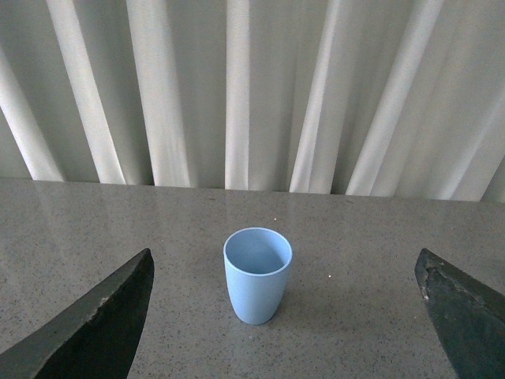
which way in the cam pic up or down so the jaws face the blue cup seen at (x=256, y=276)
down
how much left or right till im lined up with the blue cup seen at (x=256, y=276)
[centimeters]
left by 0.4cm
